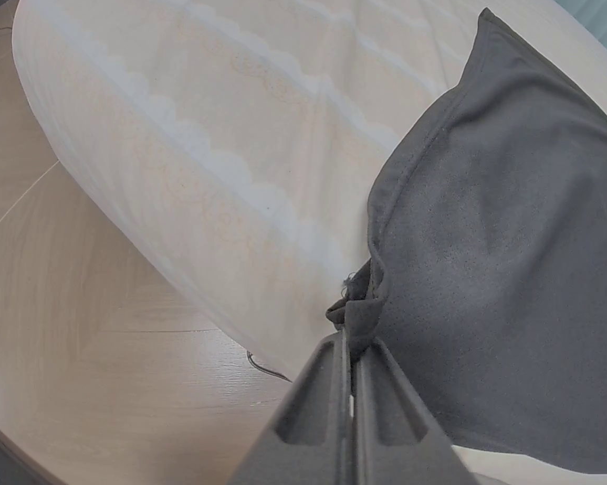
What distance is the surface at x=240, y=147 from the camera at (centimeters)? 13.3
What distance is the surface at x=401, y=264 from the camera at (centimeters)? 12.2
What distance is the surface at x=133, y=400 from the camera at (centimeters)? 44.8
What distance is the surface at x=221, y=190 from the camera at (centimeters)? 12.8
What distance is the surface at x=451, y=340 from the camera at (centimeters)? 11.5
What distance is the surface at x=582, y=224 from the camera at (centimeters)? 13.9
